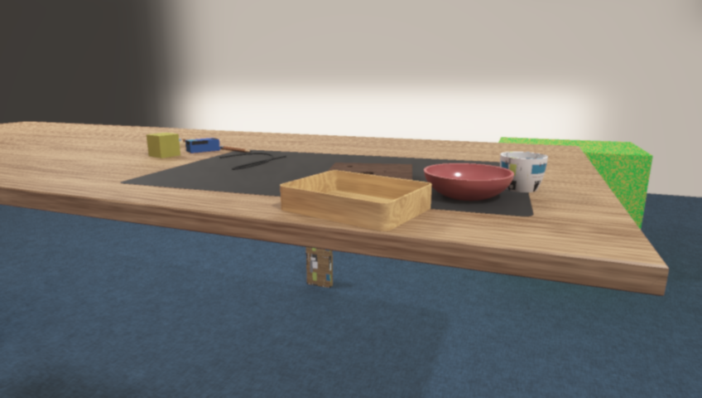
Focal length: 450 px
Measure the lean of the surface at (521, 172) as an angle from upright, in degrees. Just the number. 8
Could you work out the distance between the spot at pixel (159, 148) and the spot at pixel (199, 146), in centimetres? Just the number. 9.6
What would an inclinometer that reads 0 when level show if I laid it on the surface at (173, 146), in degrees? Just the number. 90
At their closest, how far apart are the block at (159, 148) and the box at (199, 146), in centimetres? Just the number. 2.9
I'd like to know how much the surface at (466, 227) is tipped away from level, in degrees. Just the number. 0
